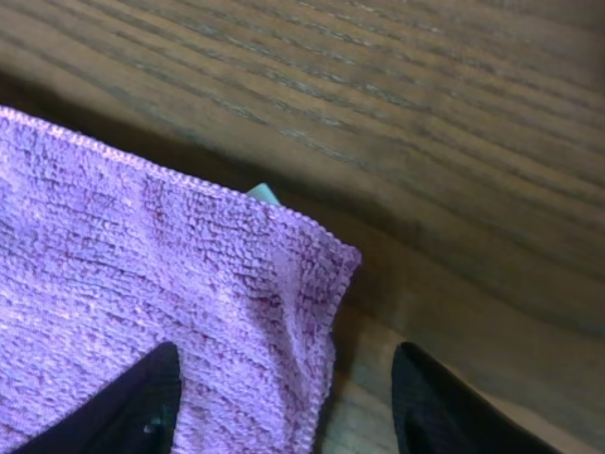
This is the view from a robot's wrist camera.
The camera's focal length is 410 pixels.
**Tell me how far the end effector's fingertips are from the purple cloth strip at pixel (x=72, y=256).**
It's 81 millimetres.

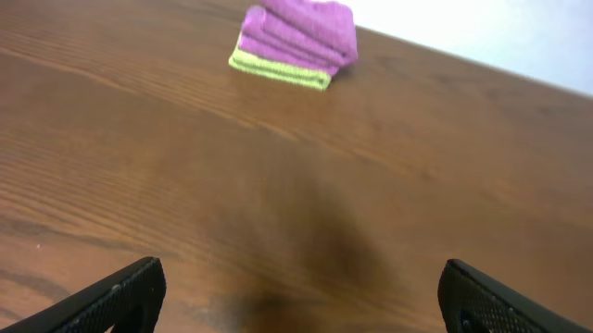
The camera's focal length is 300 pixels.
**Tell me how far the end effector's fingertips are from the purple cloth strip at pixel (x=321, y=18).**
It's 403 millimetres.

